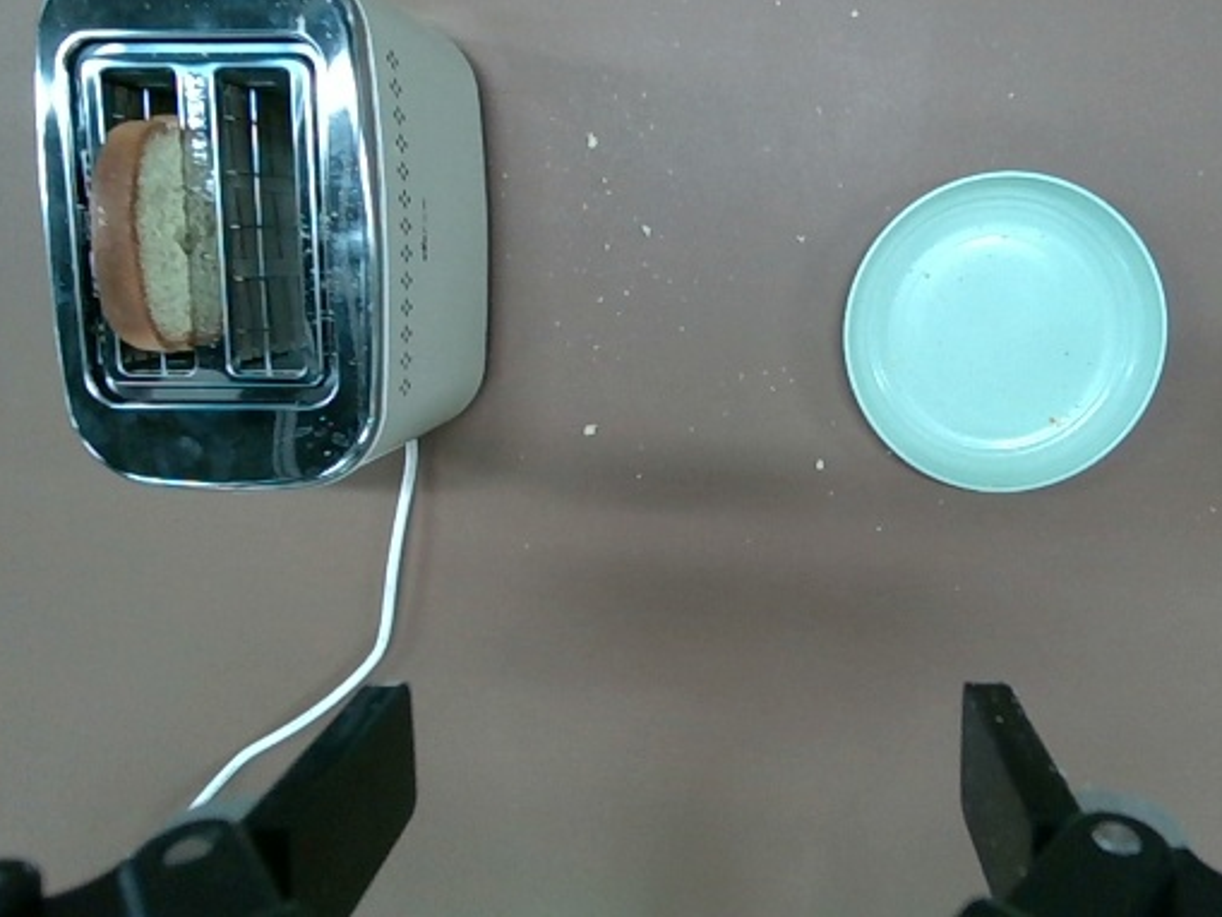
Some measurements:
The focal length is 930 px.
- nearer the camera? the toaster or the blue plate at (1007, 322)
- the toaster
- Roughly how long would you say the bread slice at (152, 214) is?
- 98 mm
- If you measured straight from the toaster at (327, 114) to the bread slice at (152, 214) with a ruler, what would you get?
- 83 mm
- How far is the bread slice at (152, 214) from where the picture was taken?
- 390 mm
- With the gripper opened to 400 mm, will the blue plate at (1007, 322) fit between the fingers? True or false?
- true
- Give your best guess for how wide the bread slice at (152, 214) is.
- 53 mm
